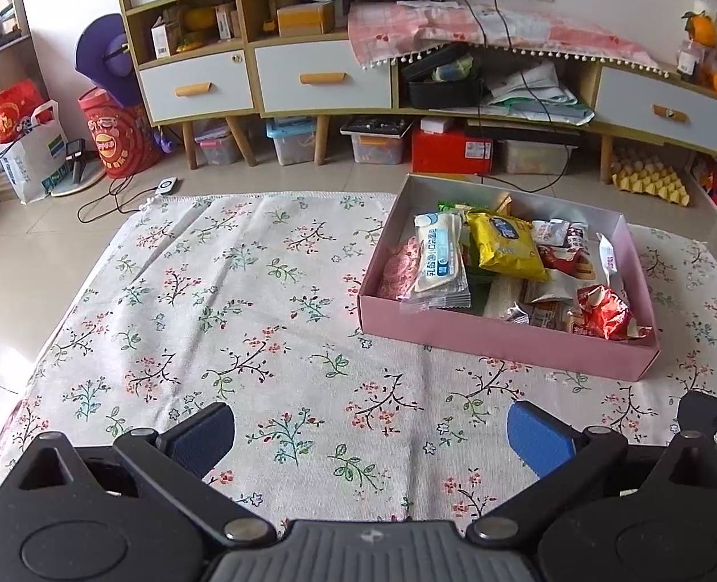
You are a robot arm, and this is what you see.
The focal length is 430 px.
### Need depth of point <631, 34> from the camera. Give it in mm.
I'd say 925 millimeters.

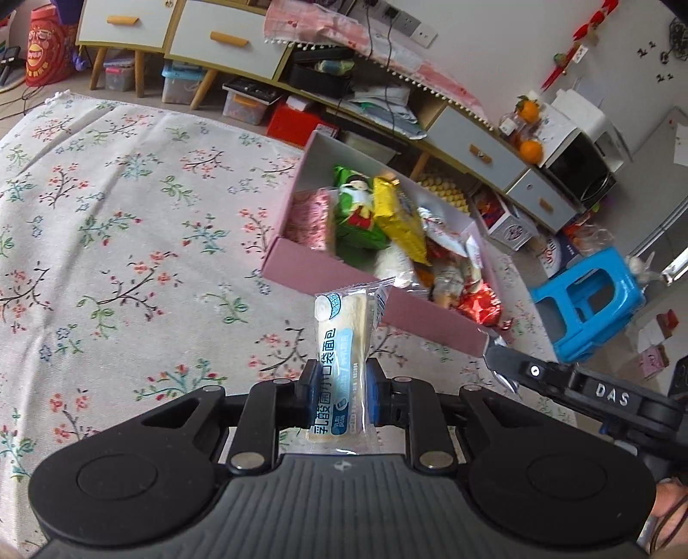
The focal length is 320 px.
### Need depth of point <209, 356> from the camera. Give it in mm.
I'd say 187 millimeters.

